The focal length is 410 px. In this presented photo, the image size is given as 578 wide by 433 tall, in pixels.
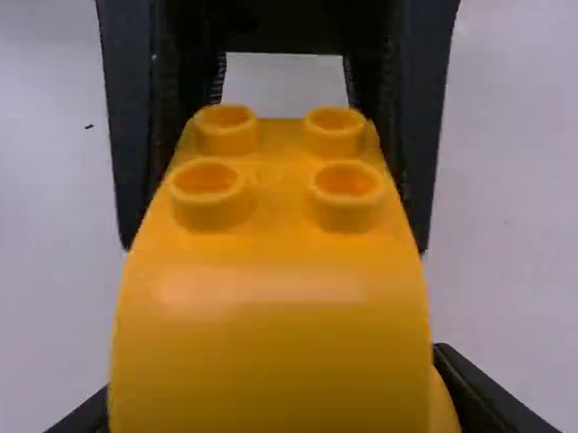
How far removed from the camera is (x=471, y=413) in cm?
6.8

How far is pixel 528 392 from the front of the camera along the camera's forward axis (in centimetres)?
10.8

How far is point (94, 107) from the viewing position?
0.195m

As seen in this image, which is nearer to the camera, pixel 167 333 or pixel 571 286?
pixel 167 333

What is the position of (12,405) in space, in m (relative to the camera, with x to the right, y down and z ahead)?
(-0.069, 0.047, 0.102)

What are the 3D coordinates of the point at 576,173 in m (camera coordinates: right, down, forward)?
(0.129, -0.019, 0.176)

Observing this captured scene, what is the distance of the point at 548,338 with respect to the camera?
4.70 inches

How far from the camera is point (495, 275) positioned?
0.444 ft

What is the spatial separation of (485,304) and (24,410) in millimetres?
133

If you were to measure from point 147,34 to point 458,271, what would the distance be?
0.391ft

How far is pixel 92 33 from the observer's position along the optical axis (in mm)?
251

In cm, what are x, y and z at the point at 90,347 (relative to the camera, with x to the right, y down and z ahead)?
(-5.5, 3.7, 11.3)

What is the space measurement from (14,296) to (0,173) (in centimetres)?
6.3

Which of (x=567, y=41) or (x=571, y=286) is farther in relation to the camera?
(x=567, y=41)

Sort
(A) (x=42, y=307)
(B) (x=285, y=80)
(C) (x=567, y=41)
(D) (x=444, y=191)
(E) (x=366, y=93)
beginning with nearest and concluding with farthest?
1. (E) (x=366, y=93)
2. (A) (x=42, y=307)
3. (D) (x=444, y=191)
4. (B) (x=285, y=80)
5. (C) (x=567, y=41)

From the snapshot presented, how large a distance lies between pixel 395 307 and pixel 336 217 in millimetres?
12

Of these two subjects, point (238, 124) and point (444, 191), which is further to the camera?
point (444, 191)

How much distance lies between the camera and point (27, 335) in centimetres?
11.5

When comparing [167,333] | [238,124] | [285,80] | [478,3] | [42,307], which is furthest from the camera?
[478,3]

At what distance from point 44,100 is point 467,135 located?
0.671 feet

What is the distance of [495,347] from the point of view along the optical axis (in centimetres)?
11.7

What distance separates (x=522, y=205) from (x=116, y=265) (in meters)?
0.155

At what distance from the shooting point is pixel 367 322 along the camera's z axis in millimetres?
42
